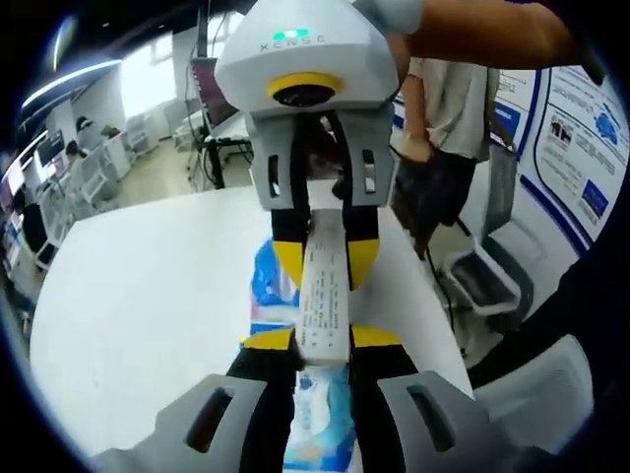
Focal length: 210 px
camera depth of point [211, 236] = 14.1 in
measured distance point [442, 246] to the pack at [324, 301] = 61.3 in
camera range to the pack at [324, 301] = 4.5 in
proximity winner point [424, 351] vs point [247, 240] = point [424, 351]
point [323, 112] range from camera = 4.4 in
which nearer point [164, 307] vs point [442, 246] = point [164, 307]
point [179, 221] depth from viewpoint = 15.2 in
